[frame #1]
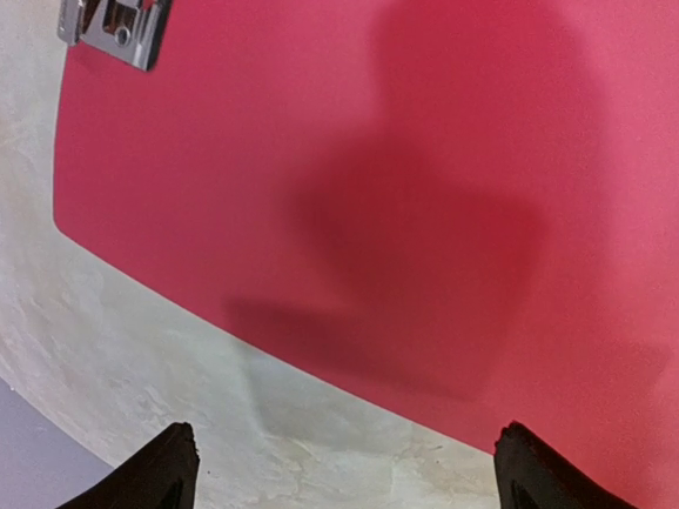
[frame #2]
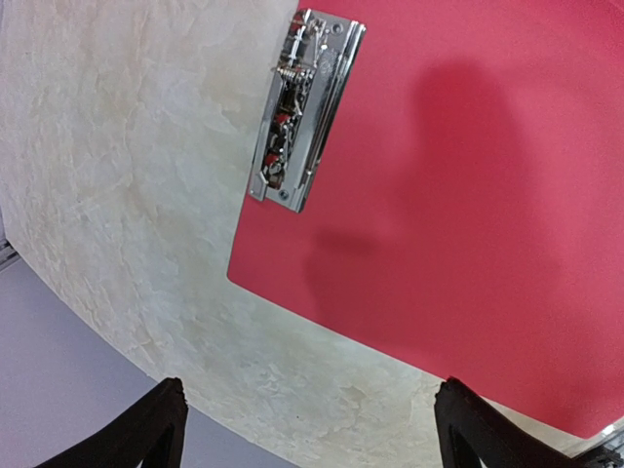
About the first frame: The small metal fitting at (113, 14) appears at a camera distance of 2.9 inches.
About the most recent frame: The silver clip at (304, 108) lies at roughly 5.7 inches from the camera.
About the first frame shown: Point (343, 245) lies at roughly 3.7 inches from the camera.
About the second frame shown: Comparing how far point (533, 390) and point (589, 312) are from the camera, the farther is point (533, 390).
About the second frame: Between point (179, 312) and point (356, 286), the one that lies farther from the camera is point (179, 312).
